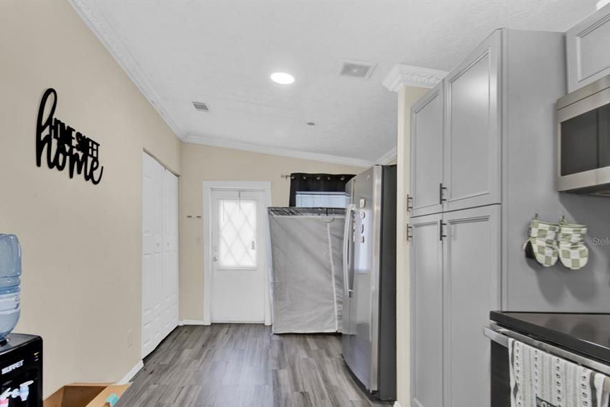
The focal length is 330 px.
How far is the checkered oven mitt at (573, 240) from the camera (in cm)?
137.3
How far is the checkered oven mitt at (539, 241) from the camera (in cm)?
138.5
